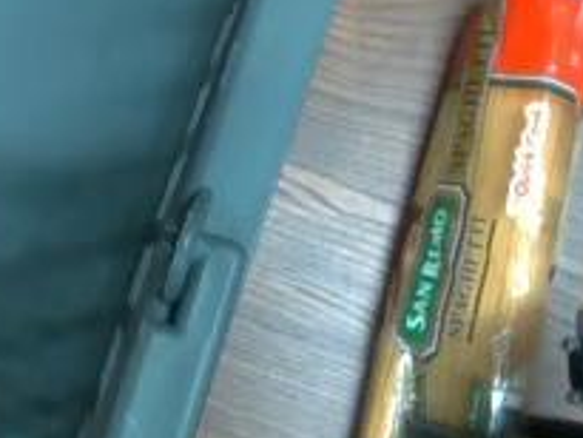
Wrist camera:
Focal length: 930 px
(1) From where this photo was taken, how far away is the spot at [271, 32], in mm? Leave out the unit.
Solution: 176
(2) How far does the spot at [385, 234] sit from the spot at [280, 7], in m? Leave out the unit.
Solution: 0.286
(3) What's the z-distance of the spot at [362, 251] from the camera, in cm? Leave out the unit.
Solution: 45.3
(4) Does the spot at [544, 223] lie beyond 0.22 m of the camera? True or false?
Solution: True.
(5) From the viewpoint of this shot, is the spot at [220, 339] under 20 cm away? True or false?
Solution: True.
